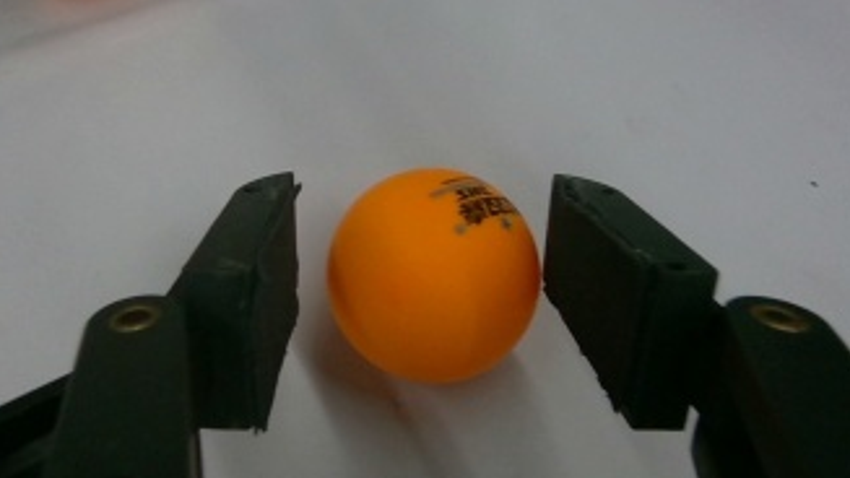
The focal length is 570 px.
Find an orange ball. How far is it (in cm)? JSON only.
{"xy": [432, 263], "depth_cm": 7.8}
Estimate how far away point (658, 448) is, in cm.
11.4
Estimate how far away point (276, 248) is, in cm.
8.1
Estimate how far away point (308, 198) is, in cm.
13.2
